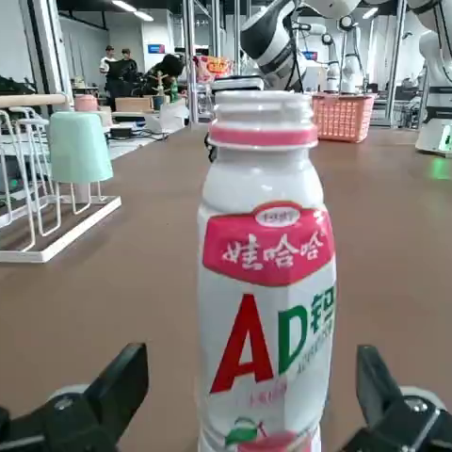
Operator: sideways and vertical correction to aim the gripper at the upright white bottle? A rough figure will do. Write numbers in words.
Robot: One centimetre to the right; three centimetres up.
